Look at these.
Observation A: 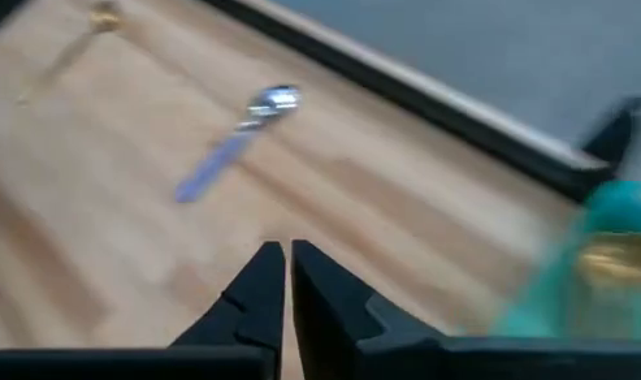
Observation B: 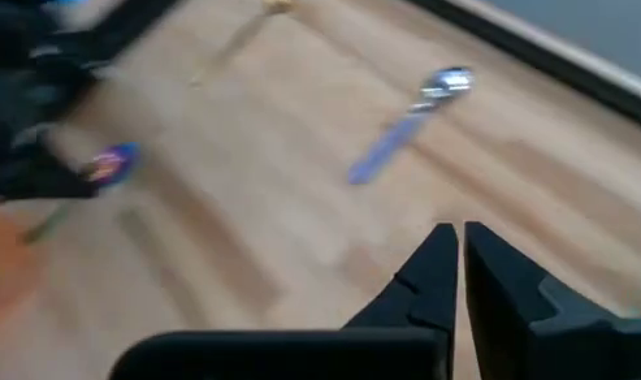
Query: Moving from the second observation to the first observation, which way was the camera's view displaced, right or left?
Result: Right.
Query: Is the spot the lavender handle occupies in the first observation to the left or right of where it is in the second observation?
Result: Left.
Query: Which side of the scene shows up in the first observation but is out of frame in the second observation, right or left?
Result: Right.
